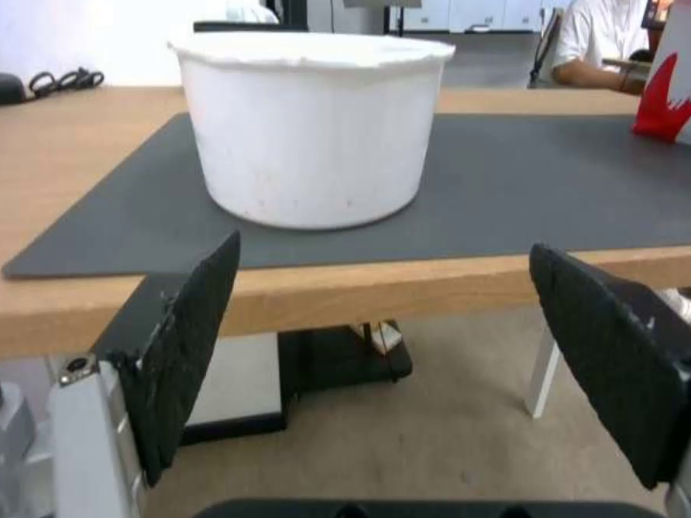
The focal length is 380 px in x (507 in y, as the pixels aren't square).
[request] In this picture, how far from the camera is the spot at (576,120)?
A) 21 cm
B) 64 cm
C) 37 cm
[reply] B
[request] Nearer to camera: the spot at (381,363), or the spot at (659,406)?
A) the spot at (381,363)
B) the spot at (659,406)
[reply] B
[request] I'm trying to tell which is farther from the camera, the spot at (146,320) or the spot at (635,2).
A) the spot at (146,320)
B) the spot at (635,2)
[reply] B
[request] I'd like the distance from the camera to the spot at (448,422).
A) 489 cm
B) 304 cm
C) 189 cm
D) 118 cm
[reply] D
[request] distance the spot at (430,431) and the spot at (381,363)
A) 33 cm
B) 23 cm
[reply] B
